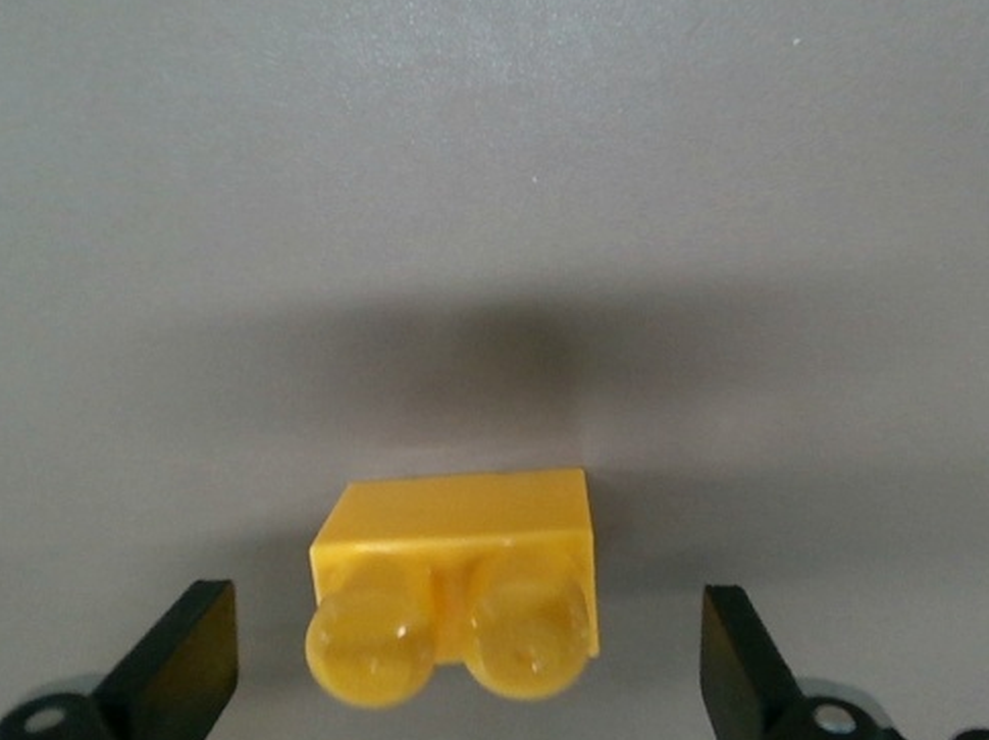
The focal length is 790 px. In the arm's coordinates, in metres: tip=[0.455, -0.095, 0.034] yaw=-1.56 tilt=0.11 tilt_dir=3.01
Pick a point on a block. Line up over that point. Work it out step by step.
Block: at (455, 588)
Where the gripper would land: (472, 601)
Error right in the image ≈ -0.004 m
Error up in the image ≈ 0.000 m
Image right, in the arm's axes = (cos(yaw), sin(yaw)) = (cos(-1.56), sin(-1.56)) = (0.011, -1.000)
Image up, in the arm's axes = (-sin(yaw), cos(yaw)) = (1.000, 0.011)
Move = error right * image right + error up * image up = -0.004 * (0.011, -1.000) + 0.000 * (1.000, 0.011) = (0.000, 0.004) m
Target = tip + move = (0.455, -0.095) + (0.000, 0.004) = (0.455, -0.091) m
Distance to move = sqrt(0.000^2 + 0.004^2) = 0.004 m
Lined up before moving (within 0.02 m)? 0.004 < 0.02, so yes
